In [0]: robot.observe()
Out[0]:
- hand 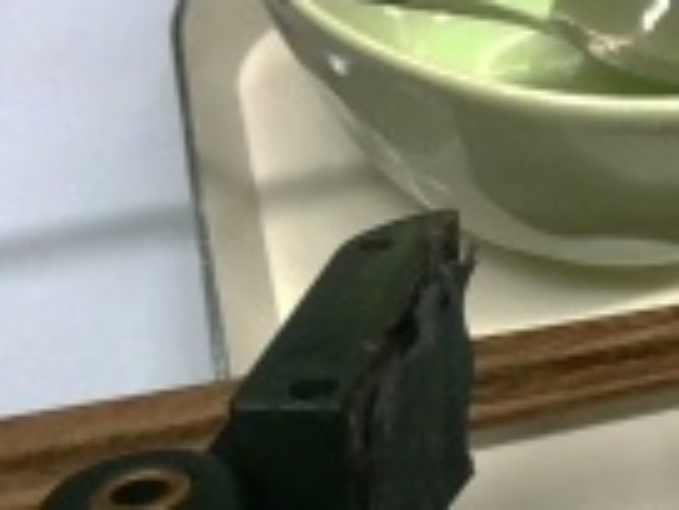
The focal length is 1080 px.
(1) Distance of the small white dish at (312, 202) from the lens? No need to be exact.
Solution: 21 centimeters
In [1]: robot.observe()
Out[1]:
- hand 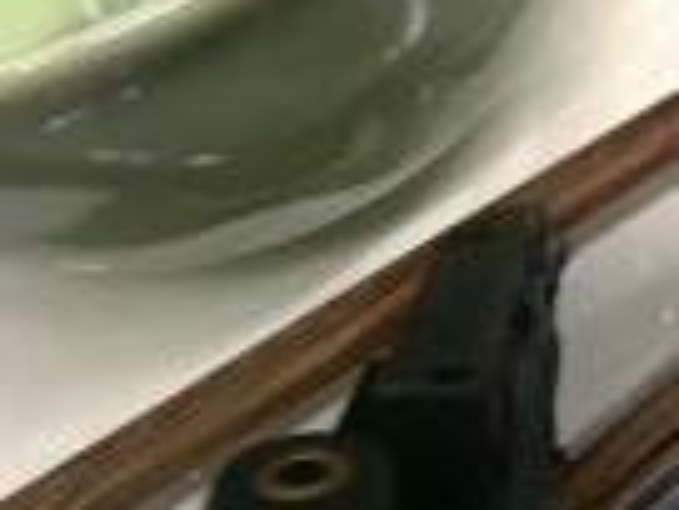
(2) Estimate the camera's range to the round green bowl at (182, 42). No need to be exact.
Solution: 8 centimeters
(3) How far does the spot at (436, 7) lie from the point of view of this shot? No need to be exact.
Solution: 9 centimeters
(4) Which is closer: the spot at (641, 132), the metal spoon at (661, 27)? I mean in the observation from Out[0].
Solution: the spot at (641, 132)
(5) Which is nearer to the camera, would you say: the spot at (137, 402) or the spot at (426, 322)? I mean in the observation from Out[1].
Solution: the spot at (426, 322)
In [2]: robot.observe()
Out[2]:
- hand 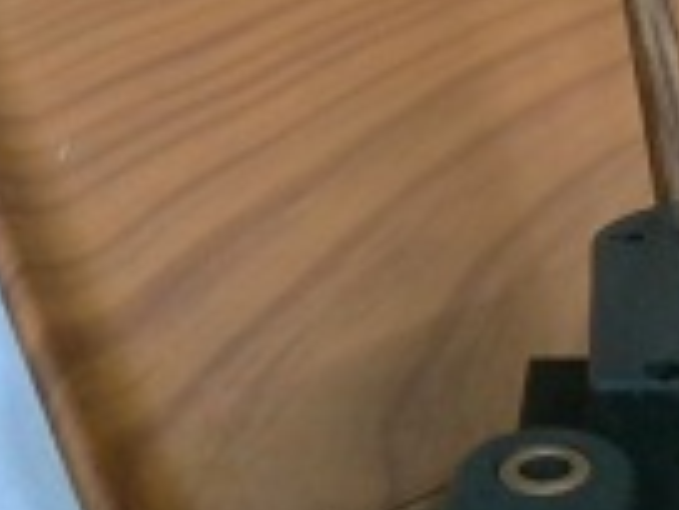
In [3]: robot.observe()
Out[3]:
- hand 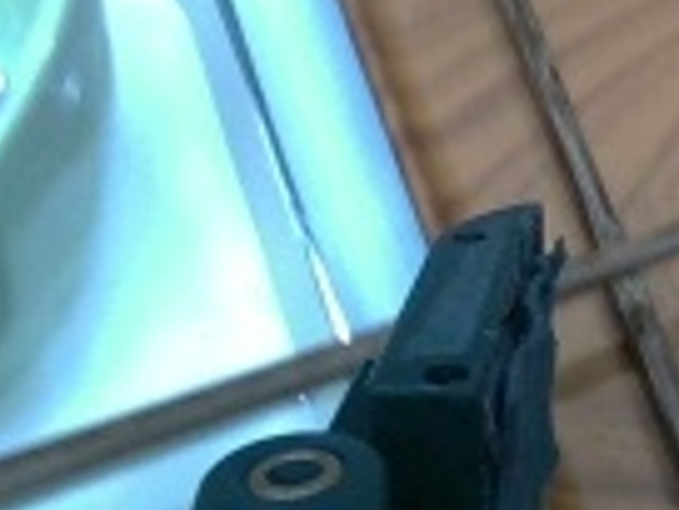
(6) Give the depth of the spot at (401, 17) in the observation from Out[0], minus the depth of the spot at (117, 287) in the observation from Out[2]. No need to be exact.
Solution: 7 centimeters
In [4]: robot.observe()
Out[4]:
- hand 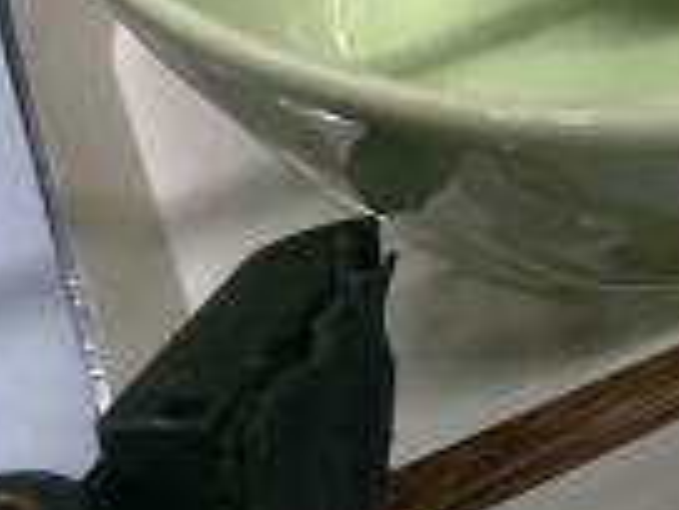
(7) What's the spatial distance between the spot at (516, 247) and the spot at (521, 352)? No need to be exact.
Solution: 4 centimeters
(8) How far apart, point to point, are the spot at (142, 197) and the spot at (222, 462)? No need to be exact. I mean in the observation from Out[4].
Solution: 9 centimeters
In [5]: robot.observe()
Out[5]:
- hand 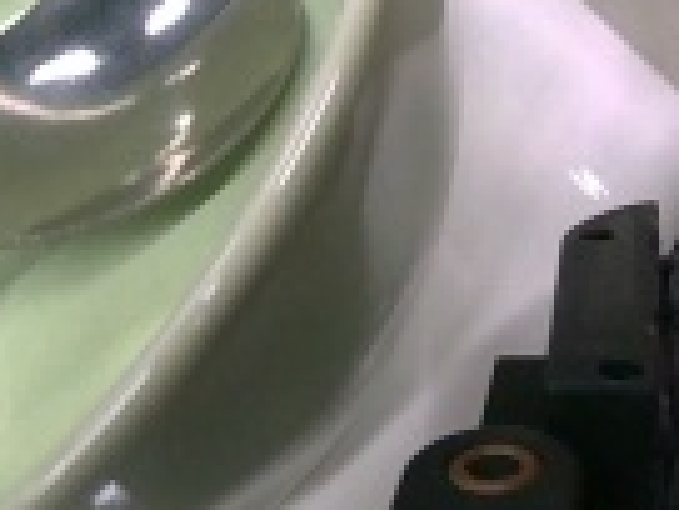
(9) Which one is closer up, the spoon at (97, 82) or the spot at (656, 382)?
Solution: the spot at (656, 382)
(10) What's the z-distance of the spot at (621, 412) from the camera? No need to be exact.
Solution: 7 centimeters
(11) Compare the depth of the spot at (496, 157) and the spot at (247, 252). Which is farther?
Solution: the spot at (496, 157)
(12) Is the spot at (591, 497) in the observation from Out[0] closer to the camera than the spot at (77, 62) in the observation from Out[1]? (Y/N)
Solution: N
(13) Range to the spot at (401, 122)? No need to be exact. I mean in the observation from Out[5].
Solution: 9 centimeters
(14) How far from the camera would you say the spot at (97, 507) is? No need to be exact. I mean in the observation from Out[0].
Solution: 7 centimeters
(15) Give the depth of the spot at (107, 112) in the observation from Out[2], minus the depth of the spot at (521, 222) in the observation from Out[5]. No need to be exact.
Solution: 2 centimeters
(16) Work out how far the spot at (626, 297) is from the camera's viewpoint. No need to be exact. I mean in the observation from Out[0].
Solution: 18 centimeters
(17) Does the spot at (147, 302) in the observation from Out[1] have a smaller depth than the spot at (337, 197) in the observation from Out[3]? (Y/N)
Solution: Y
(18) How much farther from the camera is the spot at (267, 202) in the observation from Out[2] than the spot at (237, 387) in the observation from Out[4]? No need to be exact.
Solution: 8 centimeters
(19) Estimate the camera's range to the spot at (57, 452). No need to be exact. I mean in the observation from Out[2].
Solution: 13 centimeters
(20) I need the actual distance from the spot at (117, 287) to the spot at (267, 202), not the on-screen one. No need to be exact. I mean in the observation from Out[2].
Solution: 2 centimeters
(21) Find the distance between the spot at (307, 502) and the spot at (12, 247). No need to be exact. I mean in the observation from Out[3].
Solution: 8 centimeters
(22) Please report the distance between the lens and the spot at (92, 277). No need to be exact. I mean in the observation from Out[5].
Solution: 14 centimeters
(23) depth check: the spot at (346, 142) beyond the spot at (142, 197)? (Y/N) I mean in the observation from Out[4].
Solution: N
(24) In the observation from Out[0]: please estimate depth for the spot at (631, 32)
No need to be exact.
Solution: 19 centimeters
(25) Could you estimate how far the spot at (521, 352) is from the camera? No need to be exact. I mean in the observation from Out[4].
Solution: 13 centimeters
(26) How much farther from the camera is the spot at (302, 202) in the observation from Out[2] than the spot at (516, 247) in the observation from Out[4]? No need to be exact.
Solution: 5 centimeters
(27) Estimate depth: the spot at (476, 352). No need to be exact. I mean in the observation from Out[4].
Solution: 13 centimeters
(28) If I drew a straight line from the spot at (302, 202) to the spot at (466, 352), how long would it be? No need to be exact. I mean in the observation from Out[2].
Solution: 3 centimeters
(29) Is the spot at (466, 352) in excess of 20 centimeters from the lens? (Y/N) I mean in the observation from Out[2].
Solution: N
